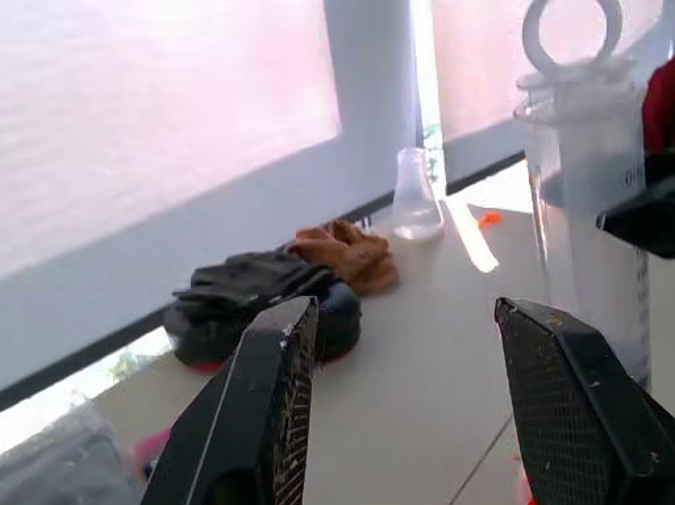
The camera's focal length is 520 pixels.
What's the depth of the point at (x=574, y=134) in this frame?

About 6.9 inches from the camera.

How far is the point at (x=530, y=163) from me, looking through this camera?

I'd say 7.8 inches.

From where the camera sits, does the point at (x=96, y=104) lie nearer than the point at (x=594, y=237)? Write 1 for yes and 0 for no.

0

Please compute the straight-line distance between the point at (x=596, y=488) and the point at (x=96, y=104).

~31.5 inches

